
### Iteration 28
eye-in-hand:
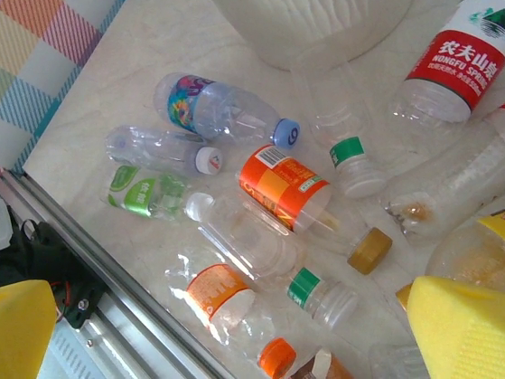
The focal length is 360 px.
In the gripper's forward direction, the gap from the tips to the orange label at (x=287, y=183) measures 0.22m.
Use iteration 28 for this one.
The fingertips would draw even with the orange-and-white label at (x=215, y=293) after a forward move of 0.18m.

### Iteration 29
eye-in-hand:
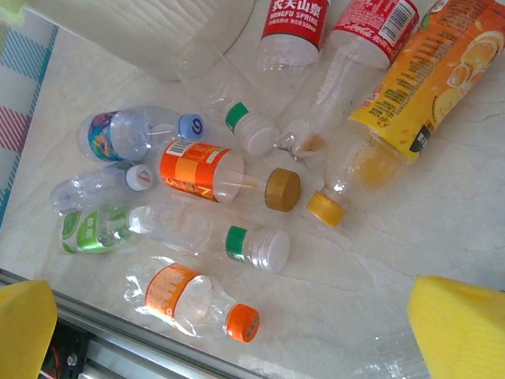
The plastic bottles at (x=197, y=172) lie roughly 0.27m from the fingertips.

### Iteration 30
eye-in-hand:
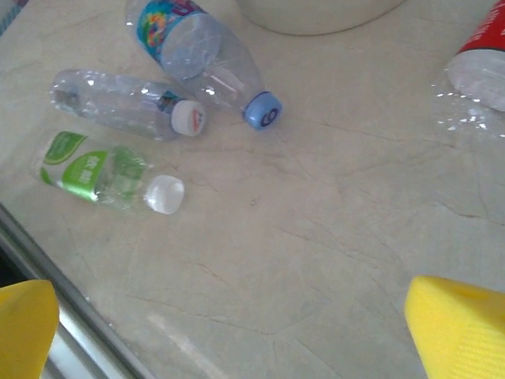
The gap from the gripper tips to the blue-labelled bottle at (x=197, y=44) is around 0.26m.
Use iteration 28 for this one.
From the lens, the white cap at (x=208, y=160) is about 0.42m away.

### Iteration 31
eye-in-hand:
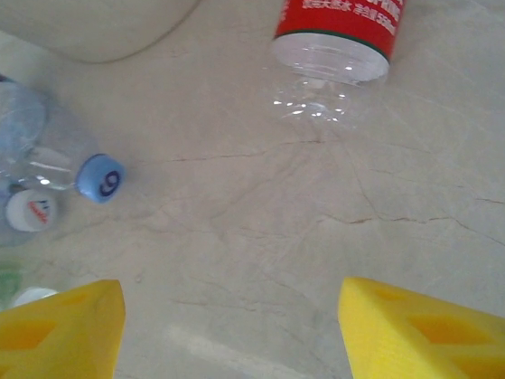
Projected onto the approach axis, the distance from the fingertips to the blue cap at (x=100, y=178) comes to 0.14m.
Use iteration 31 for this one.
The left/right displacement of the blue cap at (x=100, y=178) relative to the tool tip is 0.08m to the left.

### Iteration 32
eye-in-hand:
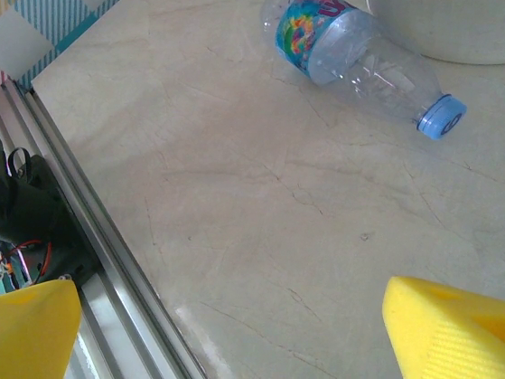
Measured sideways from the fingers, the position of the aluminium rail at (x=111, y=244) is 0.12m to the left.
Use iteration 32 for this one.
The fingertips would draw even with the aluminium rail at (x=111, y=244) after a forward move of 0.22m.
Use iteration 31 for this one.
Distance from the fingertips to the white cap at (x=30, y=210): 0.22m.
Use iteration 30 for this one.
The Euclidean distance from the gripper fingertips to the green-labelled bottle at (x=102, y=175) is 0.24m.
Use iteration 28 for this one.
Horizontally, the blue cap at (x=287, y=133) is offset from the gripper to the right.
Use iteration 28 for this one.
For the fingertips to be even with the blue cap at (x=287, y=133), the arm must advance 0.28m.
